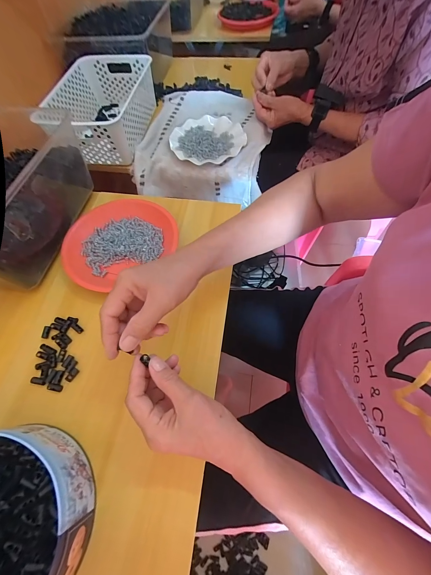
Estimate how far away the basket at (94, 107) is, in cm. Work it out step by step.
Edge pixels: (40, 107), (155, 107)
True size ≈ 29.7 cm
Size in the image = 155 − 40 = 115 px
Focal length ≈ 250 px
Depth = focal length × true size / size in the image = 250 × 29.7 / 115 = 64.6 cm
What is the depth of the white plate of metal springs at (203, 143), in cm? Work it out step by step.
Edge pixels: (168, 141), (247, 139)
True size ≈ 19.8 cm
Size in the image = √((247 − 168)² + (141 − 139)²) = 79 px
Depth = focal length × true size / size in the image = 250 × 19.8 / 79 = 62.7 cm
